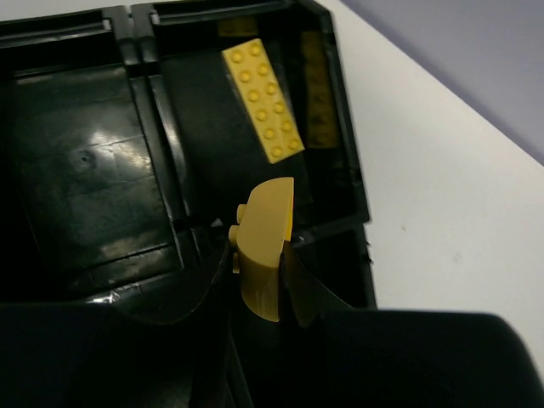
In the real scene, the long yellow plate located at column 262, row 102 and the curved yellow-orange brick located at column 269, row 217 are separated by 14.1 centimeters, point to point.
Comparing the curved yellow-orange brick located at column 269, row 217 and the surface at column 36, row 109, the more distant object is the surface at column 36, row 109.
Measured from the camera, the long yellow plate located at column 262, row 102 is 25.8 centimeters away.
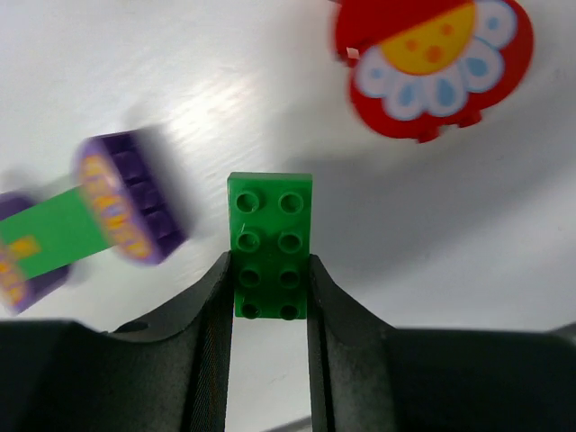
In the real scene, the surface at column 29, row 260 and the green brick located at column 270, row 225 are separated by 13.5 centimeters, point to point.
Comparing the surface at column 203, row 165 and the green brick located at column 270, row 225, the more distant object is the surface at column 203, row 165.
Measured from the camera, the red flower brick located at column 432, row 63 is 12.3 centimeters away.
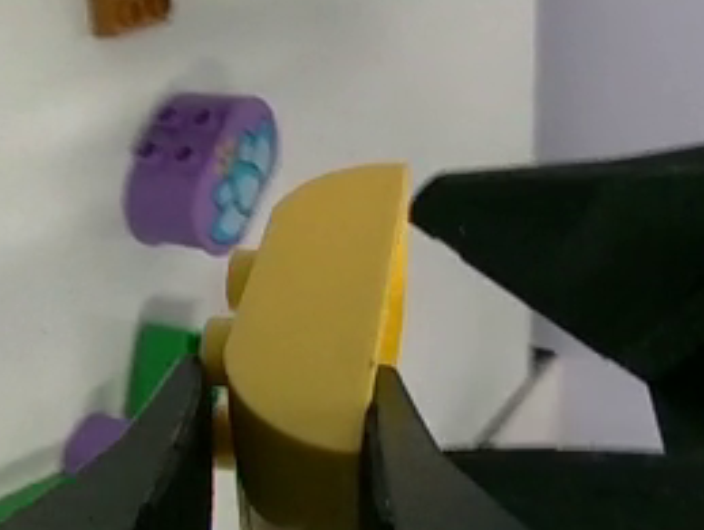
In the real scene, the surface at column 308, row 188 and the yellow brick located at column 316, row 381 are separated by 4.3 centimeters, point to point.
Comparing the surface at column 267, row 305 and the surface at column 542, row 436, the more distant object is the surface at column 542, row 436.
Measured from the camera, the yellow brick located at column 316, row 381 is 12.8 centimeters away.
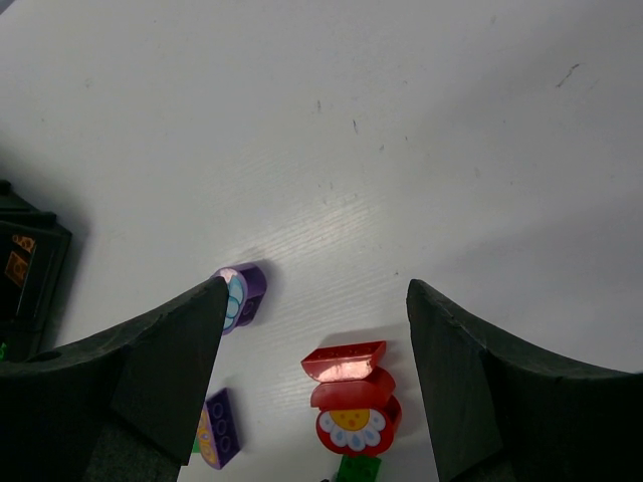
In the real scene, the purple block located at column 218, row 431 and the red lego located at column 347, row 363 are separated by 15.5 centimeters, point to point.
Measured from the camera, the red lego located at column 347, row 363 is 29.9 centimeters away.
